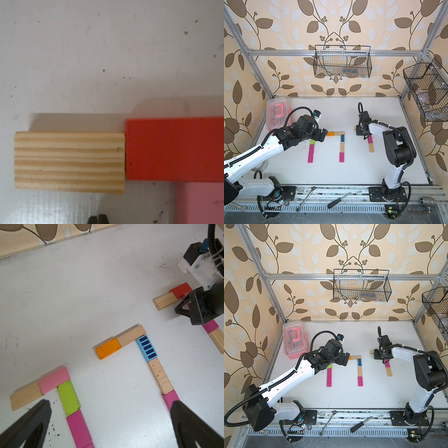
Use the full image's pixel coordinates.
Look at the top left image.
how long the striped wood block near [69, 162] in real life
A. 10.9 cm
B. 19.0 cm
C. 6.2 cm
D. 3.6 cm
C
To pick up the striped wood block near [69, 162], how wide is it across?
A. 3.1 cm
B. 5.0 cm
A
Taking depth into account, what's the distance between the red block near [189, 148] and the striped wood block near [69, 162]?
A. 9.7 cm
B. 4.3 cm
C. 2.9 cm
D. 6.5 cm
D
